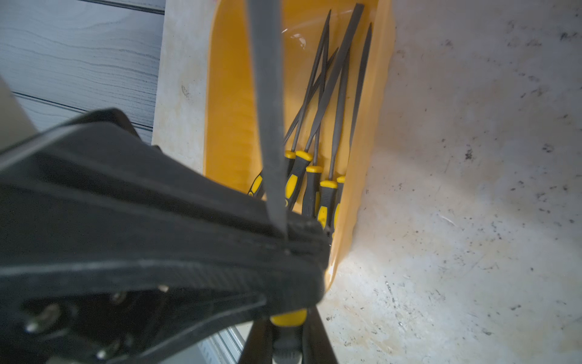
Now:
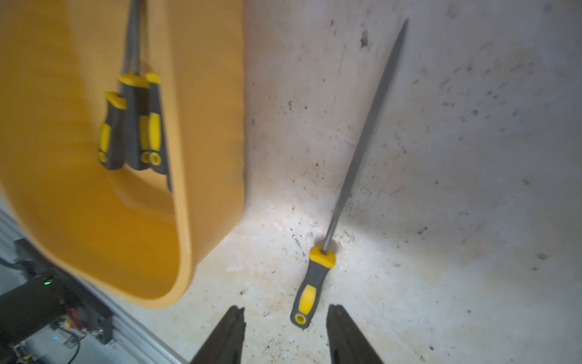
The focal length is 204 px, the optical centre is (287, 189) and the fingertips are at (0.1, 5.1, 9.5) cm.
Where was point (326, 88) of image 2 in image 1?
[432, 180]
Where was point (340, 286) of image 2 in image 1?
[425, 337]
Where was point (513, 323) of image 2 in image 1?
out of view
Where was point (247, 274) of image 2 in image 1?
[337, 303]
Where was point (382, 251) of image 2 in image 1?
[473, 316]
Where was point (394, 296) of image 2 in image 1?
[482, 362]
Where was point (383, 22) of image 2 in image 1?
[486, 146]
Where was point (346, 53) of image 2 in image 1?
[452, 160]
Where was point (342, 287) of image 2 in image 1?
[428, 338]
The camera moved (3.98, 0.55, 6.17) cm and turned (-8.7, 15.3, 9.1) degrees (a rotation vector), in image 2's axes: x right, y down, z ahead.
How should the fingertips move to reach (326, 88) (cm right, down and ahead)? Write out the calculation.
Same point in image 1: (432, 180)
Lens distortion: small, but non-square pixels can throw off triangulation
Depth by eye ≈ 10.9 cm
Right of the camera ≈ 2.1 cm
Down from the camera ≈ -5.0 cm
From the fingertips = (right, down, depth) - fingertips = (2.1, -5.0, 10.9) - (0.1, 5.1, 9.5) = (2.0, -10.1, 1.4) cm
Would closing now pinch that exact spot? no
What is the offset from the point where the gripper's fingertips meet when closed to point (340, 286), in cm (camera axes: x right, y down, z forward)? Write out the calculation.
Same point in image 1: (425, 337)
Lens distortion: small
Without the rotation = (425, 337) rotated by (8.7, -15.3, -9.1) degrees = (364, 265)
Parallax in x = 364 - 340 = 24 px
Pixels from centre = 364 - 287 = 77 px
Depth = (focal length * move right - pixels from centre * move ahead) / parallax = (204 * 3.98 - 77 * 6.17) / 24 = (811.92 - 475.09) / 24 = 336.83 / 24 = 14.0 cm
Right of the camera ≈ 3.6 cm
Down from the camera ≈ 6.2 cm
From the fingertips = (right, down, depth) - fingertips = (3.6, 6.2, 14.0) - (0.1, 5.1, 9.5) = (3.5, 1.1, 4.5) cm
Would closing now pinch that exact spot? no
